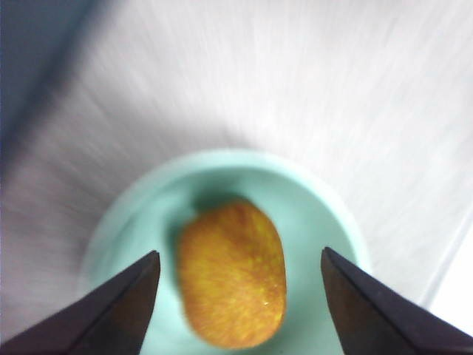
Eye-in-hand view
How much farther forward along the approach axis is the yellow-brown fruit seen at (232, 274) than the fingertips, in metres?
0.02
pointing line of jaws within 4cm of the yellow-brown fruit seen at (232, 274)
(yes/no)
yes
